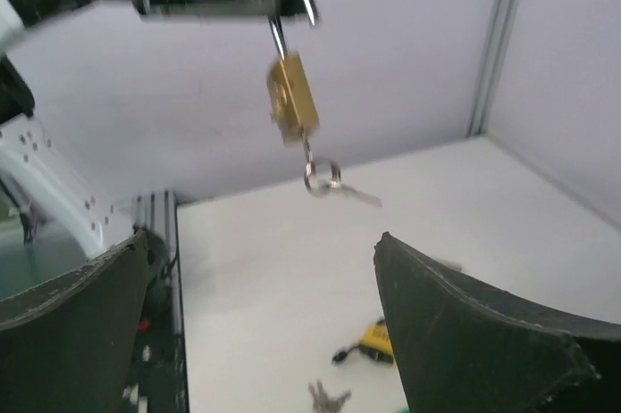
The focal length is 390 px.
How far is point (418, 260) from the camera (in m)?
0.11
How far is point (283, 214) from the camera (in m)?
0.74
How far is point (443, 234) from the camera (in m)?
0.65
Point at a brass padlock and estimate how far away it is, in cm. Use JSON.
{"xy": [294, 110], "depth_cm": 13.1}
